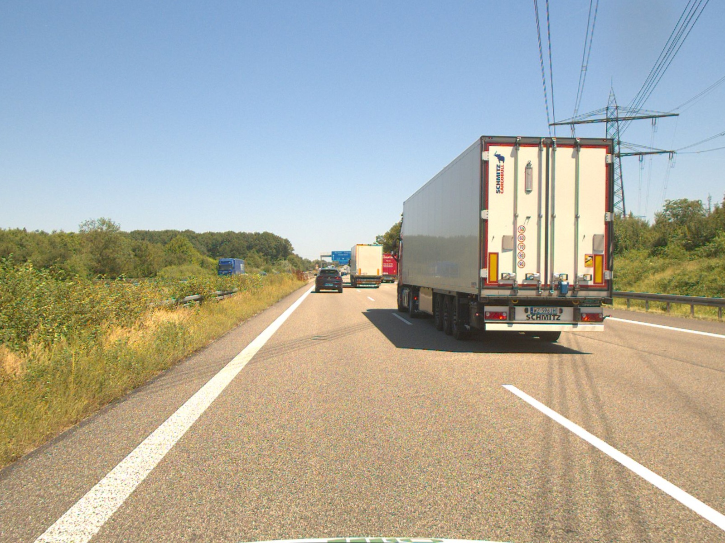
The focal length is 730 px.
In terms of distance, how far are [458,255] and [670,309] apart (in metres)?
17.4

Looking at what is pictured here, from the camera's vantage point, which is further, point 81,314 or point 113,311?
point 113,311

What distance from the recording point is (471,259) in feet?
49.8

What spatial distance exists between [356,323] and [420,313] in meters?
2.47

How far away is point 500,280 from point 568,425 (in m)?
5.29

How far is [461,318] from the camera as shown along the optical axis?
55.2ft

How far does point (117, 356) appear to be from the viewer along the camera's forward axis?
9.80 m

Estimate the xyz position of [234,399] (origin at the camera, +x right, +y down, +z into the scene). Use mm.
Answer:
(-1542, 1464, 8759)

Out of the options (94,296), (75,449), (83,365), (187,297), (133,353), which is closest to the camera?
(75,449)

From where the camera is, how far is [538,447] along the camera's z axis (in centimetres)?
655

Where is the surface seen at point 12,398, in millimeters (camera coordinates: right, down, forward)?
(-3295, 1141, 6837)

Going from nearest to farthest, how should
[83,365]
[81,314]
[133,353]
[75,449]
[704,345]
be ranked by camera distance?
1. [75,449]
2. [83,365]
3. [133,353]
4. [81,314]
5. [704,345]

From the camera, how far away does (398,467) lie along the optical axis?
5864mm

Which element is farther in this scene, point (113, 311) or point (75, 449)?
point (113, 311)

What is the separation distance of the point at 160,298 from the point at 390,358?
262 inches

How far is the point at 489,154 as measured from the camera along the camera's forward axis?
13421 mm

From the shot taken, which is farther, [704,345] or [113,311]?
[704,345]

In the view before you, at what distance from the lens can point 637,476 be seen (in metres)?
5.73

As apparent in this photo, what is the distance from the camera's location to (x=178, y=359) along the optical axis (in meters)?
12.0

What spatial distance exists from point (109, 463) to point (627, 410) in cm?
568

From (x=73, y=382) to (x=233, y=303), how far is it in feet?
62.2

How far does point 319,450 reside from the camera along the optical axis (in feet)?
20.8

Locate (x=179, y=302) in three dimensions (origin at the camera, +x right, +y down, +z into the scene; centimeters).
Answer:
(-480, 77, 1908)
